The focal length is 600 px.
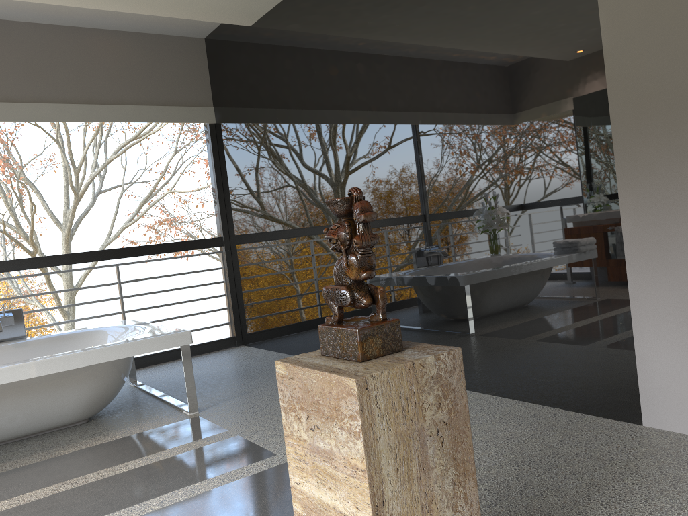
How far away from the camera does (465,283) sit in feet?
10.9

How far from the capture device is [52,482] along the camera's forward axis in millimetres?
2733

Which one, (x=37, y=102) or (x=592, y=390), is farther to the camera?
(x=37, y=102)

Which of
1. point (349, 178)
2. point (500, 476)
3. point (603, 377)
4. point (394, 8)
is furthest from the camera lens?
point (349, 178)

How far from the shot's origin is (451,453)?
1268 mm

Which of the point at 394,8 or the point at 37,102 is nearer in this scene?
the point at 394,8

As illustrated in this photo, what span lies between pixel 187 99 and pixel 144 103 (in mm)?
408

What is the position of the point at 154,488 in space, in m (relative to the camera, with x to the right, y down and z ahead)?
(-0.80, 1.00, 2.52)

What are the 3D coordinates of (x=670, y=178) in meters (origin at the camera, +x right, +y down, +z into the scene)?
(1.28, -0.29, 2.34)

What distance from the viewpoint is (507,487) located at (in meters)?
2.14

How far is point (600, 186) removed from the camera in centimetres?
259

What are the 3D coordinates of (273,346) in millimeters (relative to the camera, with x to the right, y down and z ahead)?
(-625, 840, 5308)

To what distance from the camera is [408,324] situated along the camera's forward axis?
375 centimetres

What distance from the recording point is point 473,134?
314 cm

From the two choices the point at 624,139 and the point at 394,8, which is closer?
the point at 624,139

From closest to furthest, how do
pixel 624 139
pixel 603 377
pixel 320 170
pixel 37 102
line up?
pixel 624 139
pixel 603 377
pixel 320 170
pixel 37 102

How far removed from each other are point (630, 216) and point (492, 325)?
97 cm

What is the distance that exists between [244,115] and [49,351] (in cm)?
249

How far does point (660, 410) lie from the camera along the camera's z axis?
2489mm

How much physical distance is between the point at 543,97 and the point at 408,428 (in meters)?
2.06

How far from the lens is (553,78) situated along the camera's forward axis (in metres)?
2.71

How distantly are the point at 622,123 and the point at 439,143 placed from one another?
107 centimetres

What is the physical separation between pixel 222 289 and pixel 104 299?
176cm
